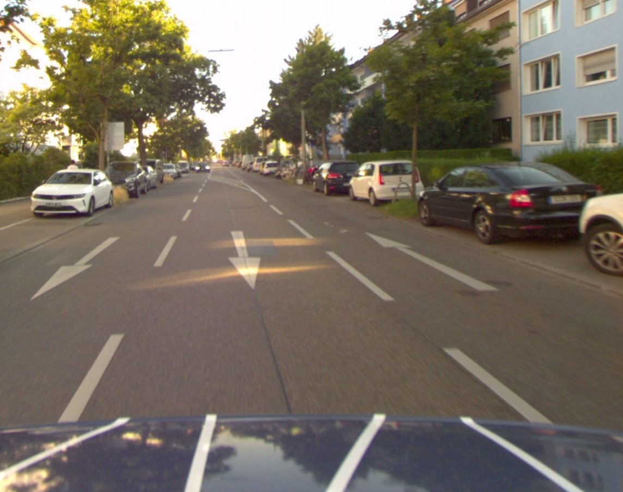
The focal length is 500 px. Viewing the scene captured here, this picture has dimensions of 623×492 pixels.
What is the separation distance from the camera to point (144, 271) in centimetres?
755

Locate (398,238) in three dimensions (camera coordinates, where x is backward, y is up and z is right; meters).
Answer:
(-11.85, 0.23, 1.78)

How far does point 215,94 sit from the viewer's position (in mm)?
32072

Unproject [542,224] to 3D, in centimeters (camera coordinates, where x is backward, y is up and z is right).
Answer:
(-895, 42, 355)

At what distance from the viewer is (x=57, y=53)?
60.5 ft

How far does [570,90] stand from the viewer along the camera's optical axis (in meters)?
25.3

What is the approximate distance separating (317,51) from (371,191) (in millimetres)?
11184

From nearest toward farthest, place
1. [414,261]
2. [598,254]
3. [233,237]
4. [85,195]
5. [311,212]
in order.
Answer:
[598,254] → [414,261] → [233,237] → [85,195] → [311,212]

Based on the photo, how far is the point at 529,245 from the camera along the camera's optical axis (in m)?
8.99

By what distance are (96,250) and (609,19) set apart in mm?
23556

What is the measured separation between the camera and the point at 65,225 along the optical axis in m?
13.1

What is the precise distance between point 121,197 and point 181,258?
1172cm

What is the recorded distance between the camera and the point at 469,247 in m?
10.5

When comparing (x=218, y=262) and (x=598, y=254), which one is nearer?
(x=598, y=254)

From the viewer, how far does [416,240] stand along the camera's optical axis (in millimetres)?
11486

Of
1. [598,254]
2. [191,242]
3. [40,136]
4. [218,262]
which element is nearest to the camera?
[598,254]

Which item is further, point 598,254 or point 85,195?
point 85,195

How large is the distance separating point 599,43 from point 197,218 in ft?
64.3

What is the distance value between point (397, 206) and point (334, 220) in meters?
1.82

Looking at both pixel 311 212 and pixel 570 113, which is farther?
pixel 570 113

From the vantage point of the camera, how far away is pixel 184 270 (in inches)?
296

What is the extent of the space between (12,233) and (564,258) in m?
11.6

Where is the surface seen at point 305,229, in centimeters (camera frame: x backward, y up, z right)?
(-1257, 42, -27)
